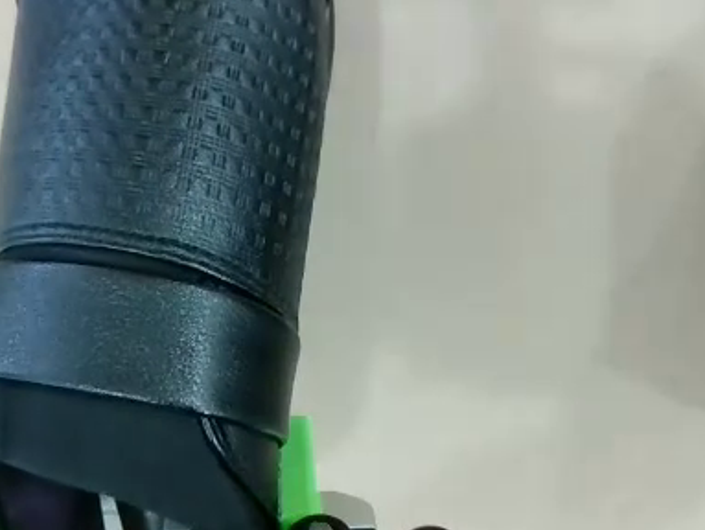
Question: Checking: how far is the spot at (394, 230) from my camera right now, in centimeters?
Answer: 24.9 centimeters

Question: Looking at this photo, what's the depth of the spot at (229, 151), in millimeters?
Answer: 110 millimeters

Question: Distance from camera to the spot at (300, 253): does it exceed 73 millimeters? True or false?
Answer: True

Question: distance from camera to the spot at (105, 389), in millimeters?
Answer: 96 millimeters

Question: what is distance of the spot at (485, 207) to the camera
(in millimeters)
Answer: 243 millimeters

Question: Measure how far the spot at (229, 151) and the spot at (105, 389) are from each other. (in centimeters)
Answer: 4.4 centimeters

